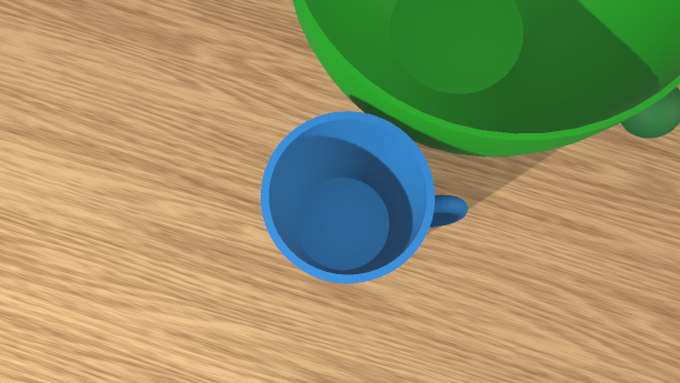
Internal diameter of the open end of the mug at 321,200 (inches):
3.3 inches
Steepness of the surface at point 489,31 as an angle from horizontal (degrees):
0 deg
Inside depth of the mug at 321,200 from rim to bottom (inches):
4.5 inches
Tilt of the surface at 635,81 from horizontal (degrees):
74 deg
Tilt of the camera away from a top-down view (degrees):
11 deg
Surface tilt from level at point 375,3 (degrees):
36 deg
